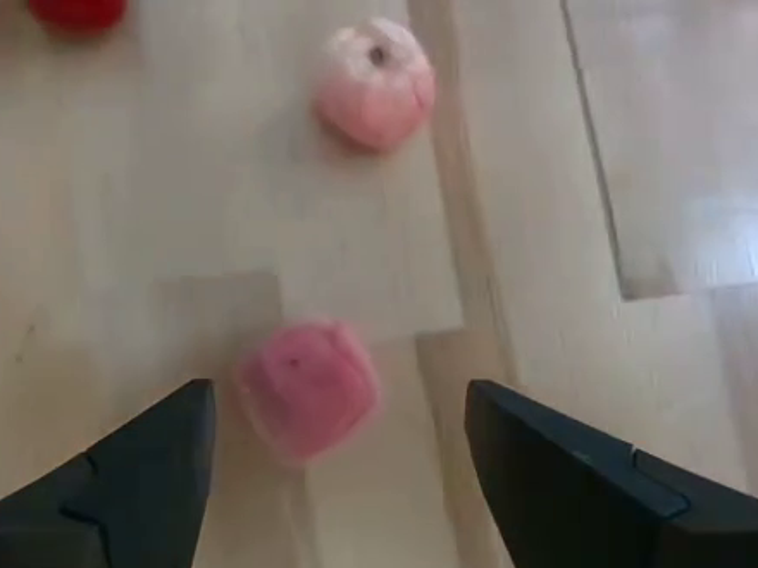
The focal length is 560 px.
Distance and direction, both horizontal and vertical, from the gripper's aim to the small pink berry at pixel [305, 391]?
Jog 10 mm to the left and 1 mm up.

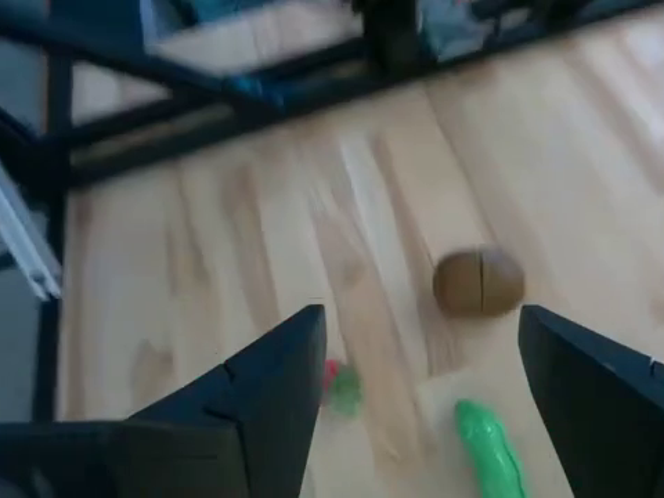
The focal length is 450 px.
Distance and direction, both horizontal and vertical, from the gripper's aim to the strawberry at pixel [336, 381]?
Jog 51 mm to the left and 146 mm down.

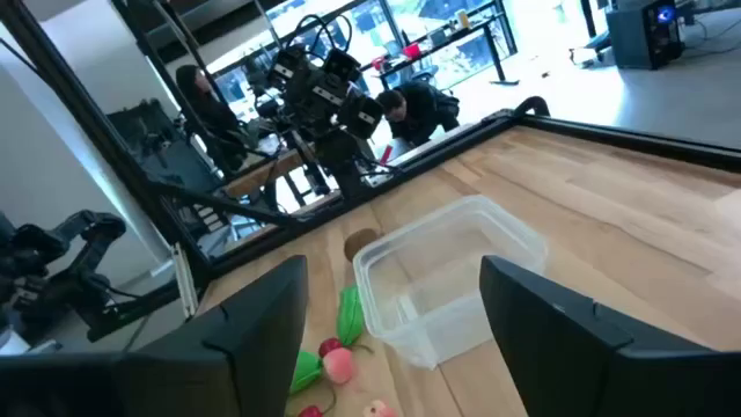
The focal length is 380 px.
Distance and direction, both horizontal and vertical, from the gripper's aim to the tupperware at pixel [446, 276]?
Jog 79 mm to the right and 173 mm down.

